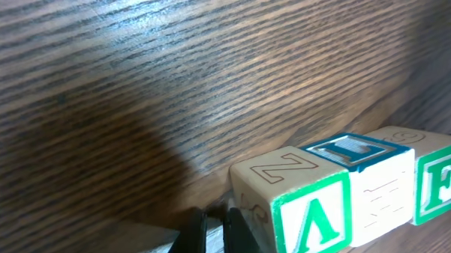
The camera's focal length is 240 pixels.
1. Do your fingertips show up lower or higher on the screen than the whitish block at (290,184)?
In the image, the fingertips appear lower than the whitish block at (290,184).
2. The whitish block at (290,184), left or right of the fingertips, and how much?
Just about 1.0 in to the right.
